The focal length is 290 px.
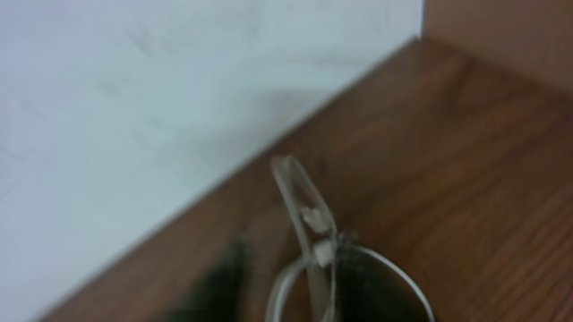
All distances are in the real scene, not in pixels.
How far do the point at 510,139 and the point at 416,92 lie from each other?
0.281 ft

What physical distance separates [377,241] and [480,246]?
0.210 feet

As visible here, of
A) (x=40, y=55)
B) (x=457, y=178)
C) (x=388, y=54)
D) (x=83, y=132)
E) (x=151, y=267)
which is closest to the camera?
(x=40, y=55)

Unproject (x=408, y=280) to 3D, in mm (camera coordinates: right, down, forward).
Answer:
(81, 78, 186)

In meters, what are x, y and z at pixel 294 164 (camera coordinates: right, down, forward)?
(0.009, 0.004, 0.264)

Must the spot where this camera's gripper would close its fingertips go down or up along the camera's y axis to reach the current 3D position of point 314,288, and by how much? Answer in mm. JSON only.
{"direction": "down", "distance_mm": 54}

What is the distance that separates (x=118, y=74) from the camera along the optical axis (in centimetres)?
18.0

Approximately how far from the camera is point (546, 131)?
0.218m

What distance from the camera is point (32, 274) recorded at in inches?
8.91

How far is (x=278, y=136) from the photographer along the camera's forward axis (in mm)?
289

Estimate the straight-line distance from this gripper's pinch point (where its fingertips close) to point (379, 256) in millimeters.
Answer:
128

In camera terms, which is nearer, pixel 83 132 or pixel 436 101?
pixel 83 132

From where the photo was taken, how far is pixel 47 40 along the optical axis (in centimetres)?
15.1

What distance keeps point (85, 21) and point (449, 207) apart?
0.256 metres

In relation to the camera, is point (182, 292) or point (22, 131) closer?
point (22, 131)

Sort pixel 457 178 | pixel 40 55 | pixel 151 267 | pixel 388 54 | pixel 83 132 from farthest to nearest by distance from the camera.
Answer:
pixel 388 54 → pixel 151 267 → pixel 457 178 → pixel 83 132 → pixel 40 55

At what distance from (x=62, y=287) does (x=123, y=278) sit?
5.7 centimetres

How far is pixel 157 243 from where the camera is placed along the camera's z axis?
0.255 meters

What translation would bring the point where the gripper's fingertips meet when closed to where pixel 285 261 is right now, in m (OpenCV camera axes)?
(0.001, 0.041, 0.121)

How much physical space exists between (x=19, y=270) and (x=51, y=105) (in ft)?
0.462

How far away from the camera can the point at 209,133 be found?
246 millimetres

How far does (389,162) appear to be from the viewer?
9.43 inches

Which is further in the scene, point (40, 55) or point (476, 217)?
point (476, 217)

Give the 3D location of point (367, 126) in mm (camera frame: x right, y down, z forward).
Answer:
(77, -30, 266)

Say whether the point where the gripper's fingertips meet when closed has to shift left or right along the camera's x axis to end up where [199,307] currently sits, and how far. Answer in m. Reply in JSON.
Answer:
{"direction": "left", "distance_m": 0.017}

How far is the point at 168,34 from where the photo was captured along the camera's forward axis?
7.21 inches

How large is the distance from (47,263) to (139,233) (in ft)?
0.222
